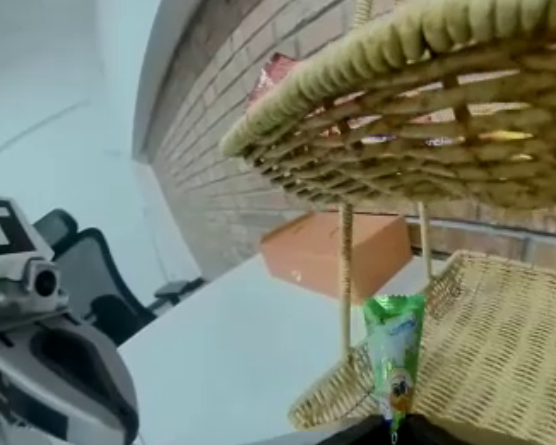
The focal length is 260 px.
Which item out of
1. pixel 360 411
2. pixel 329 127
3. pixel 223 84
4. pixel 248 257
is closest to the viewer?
pixel 329 127

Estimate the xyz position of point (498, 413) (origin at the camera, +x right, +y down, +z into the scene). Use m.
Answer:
(0.142, 0.131, 0.100)

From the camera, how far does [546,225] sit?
0.19 meters

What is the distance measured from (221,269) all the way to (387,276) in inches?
62.70

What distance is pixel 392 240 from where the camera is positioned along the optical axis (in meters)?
0.35

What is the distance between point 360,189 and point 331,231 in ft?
1.18

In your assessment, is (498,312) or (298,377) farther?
(298,377)

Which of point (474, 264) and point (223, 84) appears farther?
point (223, 84)

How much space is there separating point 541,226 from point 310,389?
1.025 feet

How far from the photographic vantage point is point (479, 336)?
16.8 cm

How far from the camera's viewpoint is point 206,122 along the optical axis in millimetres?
985

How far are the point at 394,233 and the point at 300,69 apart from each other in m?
0.35

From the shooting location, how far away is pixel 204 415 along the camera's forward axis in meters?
0.26

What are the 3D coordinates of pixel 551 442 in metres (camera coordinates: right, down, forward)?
(0.157, 0.134, 0.058)

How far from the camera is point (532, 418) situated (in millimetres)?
80

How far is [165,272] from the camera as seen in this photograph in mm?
2834

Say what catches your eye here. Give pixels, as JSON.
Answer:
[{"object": "green sachet", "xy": [392, 344]}]

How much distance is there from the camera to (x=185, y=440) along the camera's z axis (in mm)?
239
